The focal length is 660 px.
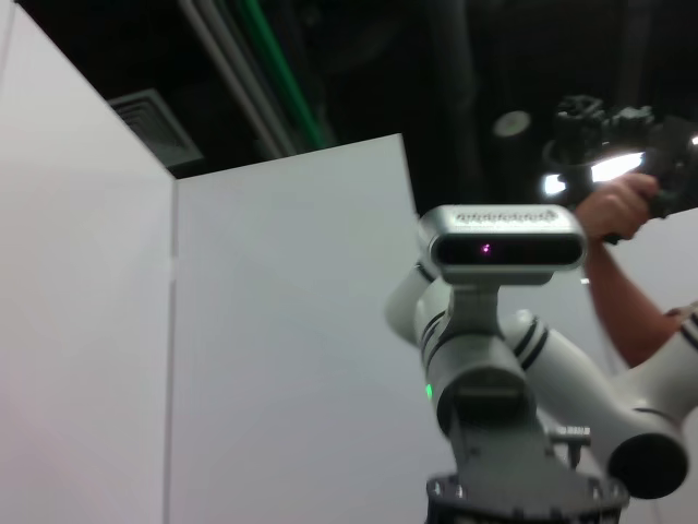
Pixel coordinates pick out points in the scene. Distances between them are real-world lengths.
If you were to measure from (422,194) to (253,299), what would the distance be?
3299 millimetres

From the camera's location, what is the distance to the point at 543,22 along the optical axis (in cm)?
337.2

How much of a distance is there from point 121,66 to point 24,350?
225.4 cm

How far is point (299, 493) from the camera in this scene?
0.857 m

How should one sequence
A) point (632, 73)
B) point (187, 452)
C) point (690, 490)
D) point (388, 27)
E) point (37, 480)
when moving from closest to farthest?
point (37, 480), point (187, 452), point (690, 490), point (388, 27), point (632, 73)

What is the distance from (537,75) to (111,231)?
3.317 m

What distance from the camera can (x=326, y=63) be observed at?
2.910 meters

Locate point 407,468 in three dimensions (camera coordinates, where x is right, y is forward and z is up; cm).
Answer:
(8.3, 85.2, -26.0)

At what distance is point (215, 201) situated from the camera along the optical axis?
1.106 metres

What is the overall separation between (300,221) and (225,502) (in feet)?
1.422

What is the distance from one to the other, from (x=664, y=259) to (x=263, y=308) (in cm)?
94.7

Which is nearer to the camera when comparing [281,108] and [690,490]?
[690,490]

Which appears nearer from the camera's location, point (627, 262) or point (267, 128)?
point (627, 262)

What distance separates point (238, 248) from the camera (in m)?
1.054

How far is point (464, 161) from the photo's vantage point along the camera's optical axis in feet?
12.614

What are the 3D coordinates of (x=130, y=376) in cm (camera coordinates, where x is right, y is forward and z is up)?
(-27.3, 86.0, -14.3)

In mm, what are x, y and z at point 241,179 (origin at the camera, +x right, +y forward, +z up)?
(-170, 1121, 145)

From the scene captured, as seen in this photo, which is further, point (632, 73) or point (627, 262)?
point (632, 73)

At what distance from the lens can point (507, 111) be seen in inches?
155.43

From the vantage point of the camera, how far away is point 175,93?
9.212 feet

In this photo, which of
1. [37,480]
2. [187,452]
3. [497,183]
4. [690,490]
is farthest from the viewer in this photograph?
[497,183]

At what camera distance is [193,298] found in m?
1.021

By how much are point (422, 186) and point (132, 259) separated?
3.327m
